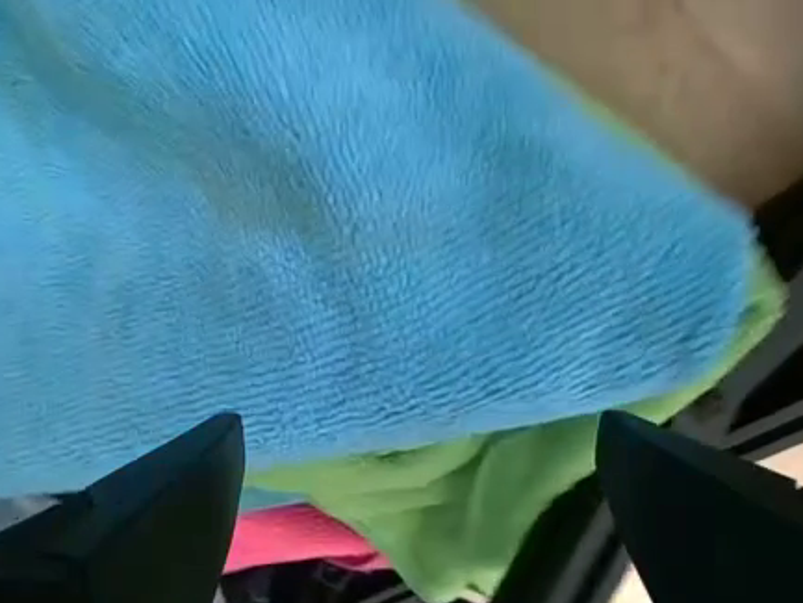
[request] Distance of the lime green towel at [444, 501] from the lens?
[reply] The lime green towel sits 187mm from the camera.
[request] Which way and how far, horizontally and vertically, to line the fingers up with the lime green towel?
[reply] Getting the TCP in line with the lime green towel takes 12mm to the right and 59mm down.
